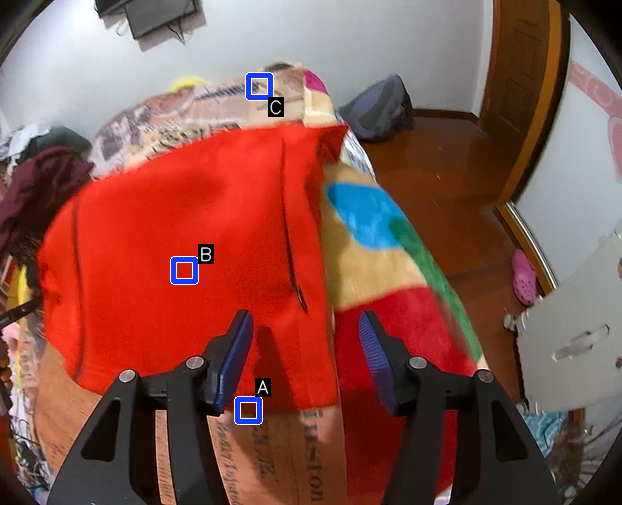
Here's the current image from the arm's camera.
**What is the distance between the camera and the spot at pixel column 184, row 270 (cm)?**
The photo places the spot at pixel column 184, row 270 at a depth of 15.0 cm.

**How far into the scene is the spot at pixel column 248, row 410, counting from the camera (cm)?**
In camera coordinates, the spot at pixel column 248, row 410 has a depth of 11.4 cm.

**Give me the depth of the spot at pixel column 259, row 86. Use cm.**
From the lens, the spot at pixel column 259, row 86 is about 53.9 cm away.

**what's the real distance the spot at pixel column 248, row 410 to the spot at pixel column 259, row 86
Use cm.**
The distance separating the spot at pixel column 248, row 410 and the spot at pixel column 259, row 86 is roughly 71.3 cm.

